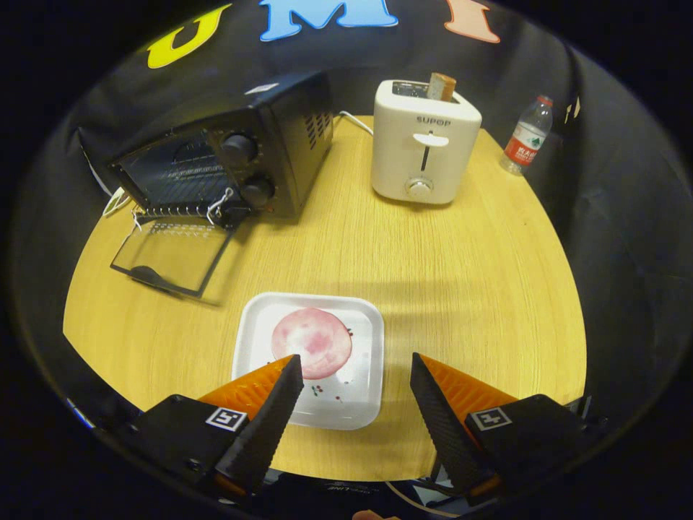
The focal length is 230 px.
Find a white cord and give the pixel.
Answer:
(355, 120)

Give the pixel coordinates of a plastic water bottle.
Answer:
(528, 136)

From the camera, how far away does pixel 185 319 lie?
22.9 cm

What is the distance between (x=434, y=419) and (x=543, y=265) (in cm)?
28.7

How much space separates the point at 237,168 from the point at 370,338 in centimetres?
24.0

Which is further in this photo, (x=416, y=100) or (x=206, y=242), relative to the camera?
(x=206, y=242)

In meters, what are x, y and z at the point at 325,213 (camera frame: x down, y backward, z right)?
(-0.073, -0.312, -0.029)

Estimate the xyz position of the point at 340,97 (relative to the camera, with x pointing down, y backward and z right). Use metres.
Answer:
(-0.505, -0.475, -0.027)

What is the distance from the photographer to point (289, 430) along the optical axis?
0.501 ft

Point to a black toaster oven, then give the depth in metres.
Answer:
[240,155], 0.179 metres

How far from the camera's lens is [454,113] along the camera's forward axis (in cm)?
17.7

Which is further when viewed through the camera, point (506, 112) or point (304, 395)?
point (506, 112)

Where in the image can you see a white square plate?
(356,393)

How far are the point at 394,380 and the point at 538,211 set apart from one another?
390 millimetres

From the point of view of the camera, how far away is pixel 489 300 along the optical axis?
0.714 feet

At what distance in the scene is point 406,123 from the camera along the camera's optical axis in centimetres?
19.9

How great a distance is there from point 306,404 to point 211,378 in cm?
10.9

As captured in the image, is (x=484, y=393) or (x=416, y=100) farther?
(x=416, y=100)

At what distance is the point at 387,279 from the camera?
0.805ft

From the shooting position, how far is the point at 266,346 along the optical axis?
209mm

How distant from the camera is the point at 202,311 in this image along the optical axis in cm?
23.5

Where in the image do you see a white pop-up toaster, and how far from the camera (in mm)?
[424, 141], 208 mm
